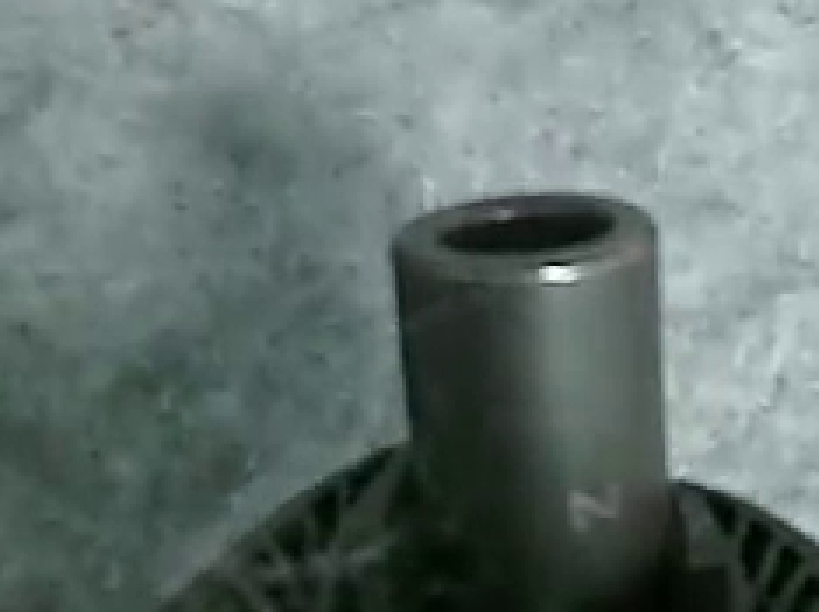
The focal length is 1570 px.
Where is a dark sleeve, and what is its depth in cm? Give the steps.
Position in the image: (526, 386)
Endpoints: (409, 467), (668, 456)
Size in pixels = sqrt((668 - 409)**2 + (467 - 456)**2) = 259 px
True size ~ 1.8 cm
Distance from the camera = focal length * true size / size in pixels = 1570 * 1.8 / 259 = 10.9 cm
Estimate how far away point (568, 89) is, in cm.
17.4
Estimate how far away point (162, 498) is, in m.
0.15
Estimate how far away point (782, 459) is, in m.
0.17
